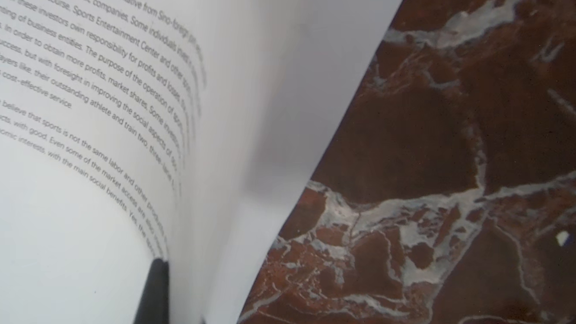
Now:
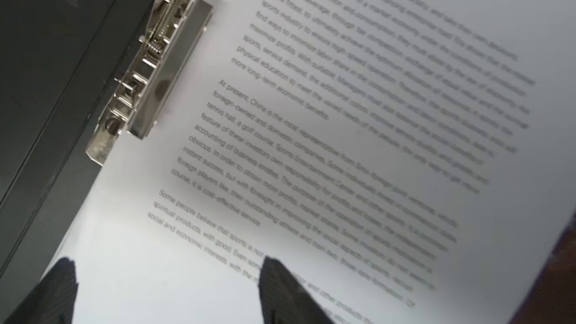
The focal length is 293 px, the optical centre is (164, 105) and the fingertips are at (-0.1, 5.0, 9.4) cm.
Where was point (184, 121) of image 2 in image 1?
out of view
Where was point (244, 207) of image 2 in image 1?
[52, 88]
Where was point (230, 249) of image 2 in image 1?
[45, 137]
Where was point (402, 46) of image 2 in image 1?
out of view
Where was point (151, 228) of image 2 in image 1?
out of view
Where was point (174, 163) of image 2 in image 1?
out of view
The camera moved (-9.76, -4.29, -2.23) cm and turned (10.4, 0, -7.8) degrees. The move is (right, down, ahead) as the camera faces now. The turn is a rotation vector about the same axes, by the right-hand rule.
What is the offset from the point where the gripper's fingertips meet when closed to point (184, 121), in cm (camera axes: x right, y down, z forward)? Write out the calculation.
In image 1: out of view, so can't triangulate
Depth: about 16.3 cm
Right of the camera = (x - centre x) * depth / focal length = (184 - 164) * 16.3 / 293 = 1.1 cm
Down from the camera = (y - centre y) * depth / focal length = (121 - 105) * 16.3 / 293 = 0.9 cm
From the fingertips = (right, down, depth) - fingertips = (1.1, 0.9, 16.3) - (-0.1, 5.0, 9.4) = (1.2, -4.1, 6.9) cm
Would closing now pinch that exact spot? no
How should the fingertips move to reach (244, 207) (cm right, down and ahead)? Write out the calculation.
In image 1: (52, 88)
Lens distortion: small
Corrected for the turn = (52, 88) rotated by (-10.4, 0, 7.8) degrees = (52, 126)
Disparity in x = 52 - 244 = -192 px
Pixels from centre = 52 - 164 = -112 px
Depth = (focal length * move right - pixels from centre * move ahead) / disparity = (293 * (-9.76) - (-112) * (-2.23)) / (-192) = (-2859.68 - 249.76) / (-192) = -3109.44 / (-192) = 16.2 cm
Right of the camera: about 4.4 cm
Down from the camera: about 5.3 cm
From the fingertips = (right, down, depth) - fingertips = (4.4, 5.3, 16.2) - (-0.1, 5.0, 9.4) = (4.5, 0.3, 6.8) cm
Would closing now pinch that exact spot? no
